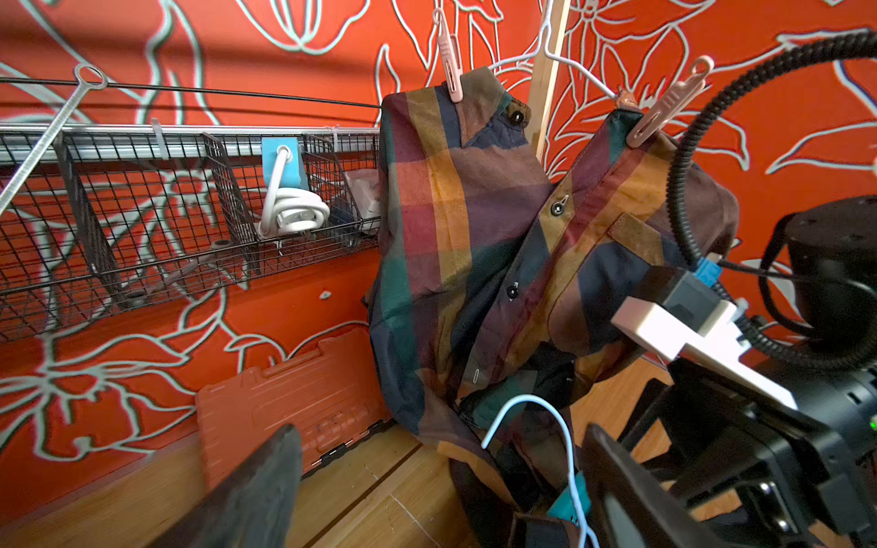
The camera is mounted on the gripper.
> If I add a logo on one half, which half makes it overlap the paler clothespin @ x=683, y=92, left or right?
right
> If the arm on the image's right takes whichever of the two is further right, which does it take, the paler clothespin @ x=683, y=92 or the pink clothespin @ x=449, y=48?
the paler clothespin
